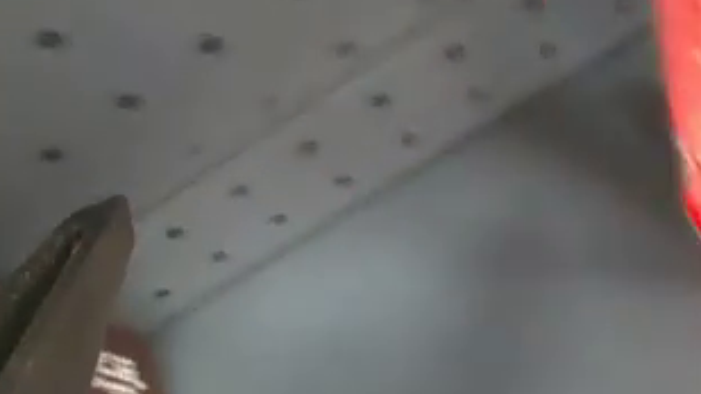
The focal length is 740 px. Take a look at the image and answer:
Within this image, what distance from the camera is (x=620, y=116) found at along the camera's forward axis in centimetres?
22.0

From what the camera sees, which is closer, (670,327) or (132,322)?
(670,327)

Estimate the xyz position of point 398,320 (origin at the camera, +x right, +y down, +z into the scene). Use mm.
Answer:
(14, 37, 218)

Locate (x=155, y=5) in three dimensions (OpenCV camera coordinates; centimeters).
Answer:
(-4.4, -4.3, 17.4)

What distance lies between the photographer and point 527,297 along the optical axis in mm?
204

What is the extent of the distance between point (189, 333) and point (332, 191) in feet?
0.23

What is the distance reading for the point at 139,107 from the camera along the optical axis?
0.638 feet

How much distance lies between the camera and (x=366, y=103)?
8.62 inches

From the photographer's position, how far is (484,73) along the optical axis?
224 mm

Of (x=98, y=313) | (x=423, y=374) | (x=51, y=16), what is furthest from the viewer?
(x=423, y=374)

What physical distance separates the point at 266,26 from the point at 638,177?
0.359ft

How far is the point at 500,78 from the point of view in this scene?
0.23 metres

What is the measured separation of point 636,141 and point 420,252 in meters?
0.07

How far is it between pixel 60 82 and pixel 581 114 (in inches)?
5.67

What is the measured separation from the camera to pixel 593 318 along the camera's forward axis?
0.19 m

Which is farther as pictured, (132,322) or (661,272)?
(132,322)

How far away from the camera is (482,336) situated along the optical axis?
204 millimetres

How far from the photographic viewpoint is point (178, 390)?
0.24 metres

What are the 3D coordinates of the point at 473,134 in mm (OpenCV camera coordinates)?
(38, -19, 235)

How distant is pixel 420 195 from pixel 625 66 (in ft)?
0.23

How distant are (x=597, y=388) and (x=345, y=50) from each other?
110mm

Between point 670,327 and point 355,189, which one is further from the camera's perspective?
point 355,189

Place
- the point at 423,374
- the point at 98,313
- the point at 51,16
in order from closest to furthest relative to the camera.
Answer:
the point at 98,313
the point at 51,16
the point at 423,374
